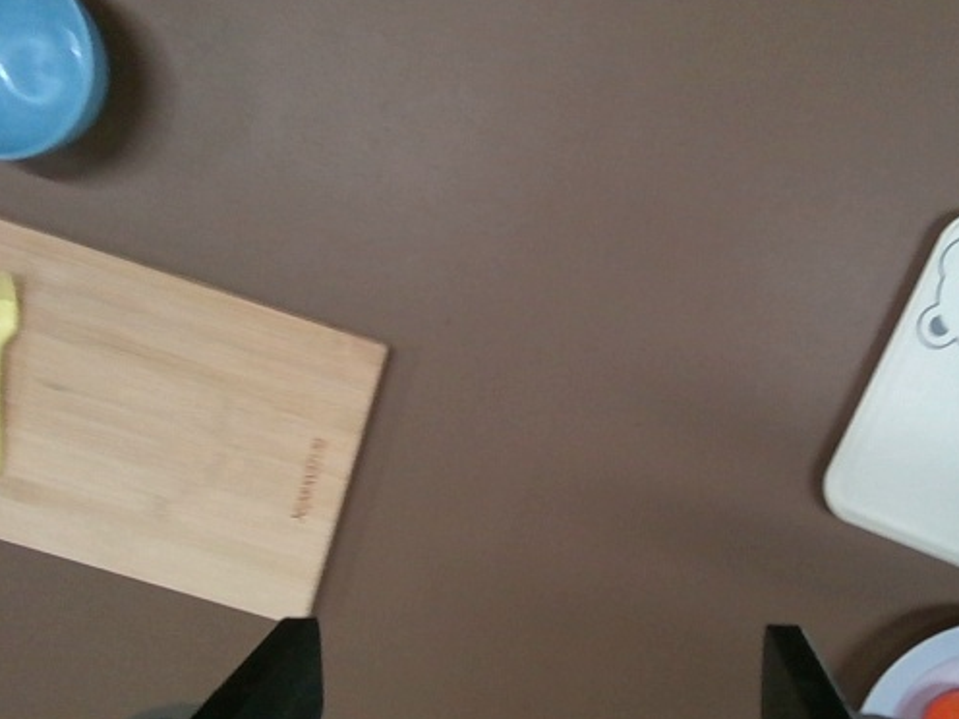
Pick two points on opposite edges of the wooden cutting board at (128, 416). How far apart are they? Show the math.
Physical size ≈ 26.1 cm
Edge pixels: (4, 380), (347, 481)
Size in pixels = √((347 - 4)² + (481 - 380)²) = 358 px
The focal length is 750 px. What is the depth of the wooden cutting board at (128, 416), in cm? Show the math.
Depth = focal length × physical size / size in pixels = 750 × 26.1 / 358 = 54.7 cm
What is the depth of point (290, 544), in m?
0.585
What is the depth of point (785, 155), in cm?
56.5
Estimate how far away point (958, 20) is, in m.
0.554
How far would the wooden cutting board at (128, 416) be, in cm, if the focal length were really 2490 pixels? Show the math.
Depth = focal length × physical size / size in pixels = 2490 × 26.1 / 358 = 181.5 cm
